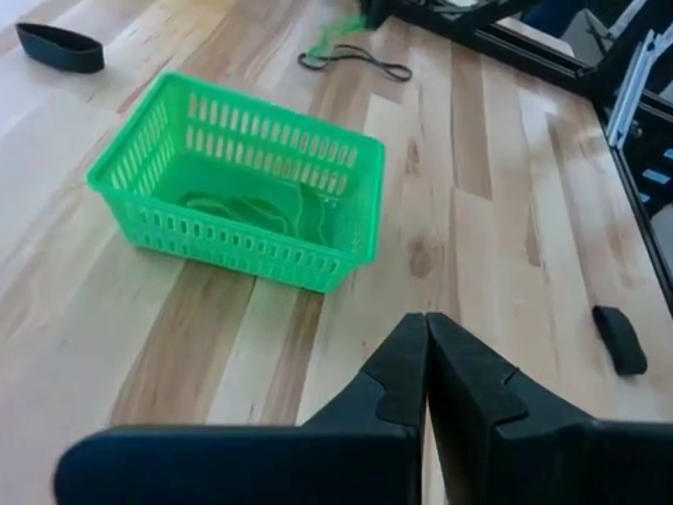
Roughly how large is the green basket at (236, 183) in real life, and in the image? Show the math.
Physical size ≈ 15.1 cm
Edges: (110, 144), (378, 228)
Apparent size = √((378 - 110)² + (228 - 144)²) = 281 px
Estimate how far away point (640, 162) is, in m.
0.709
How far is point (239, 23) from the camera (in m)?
0.459
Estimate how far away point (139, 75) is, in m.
0.362
